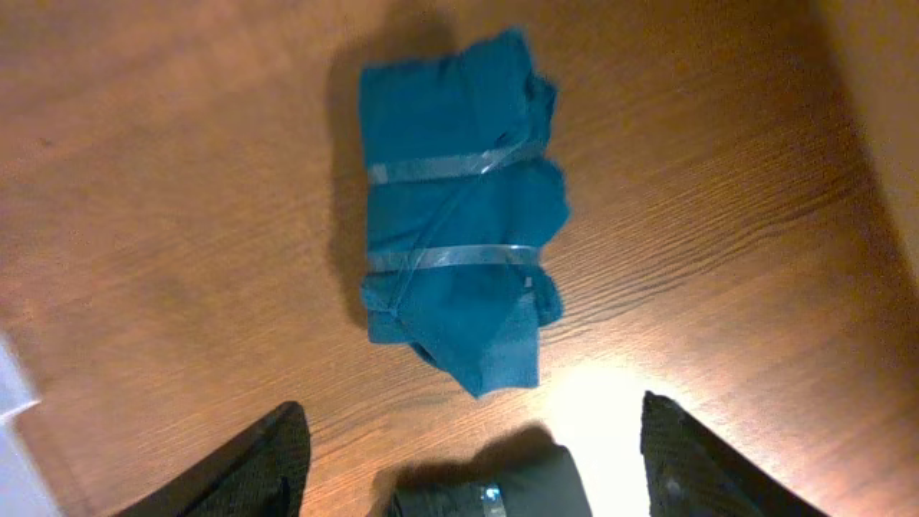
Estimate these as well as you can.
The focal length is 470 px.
> Is the robot's tool lined up with the teal garment at (x=461, y=105), allowing 2 centimetres of error?
no
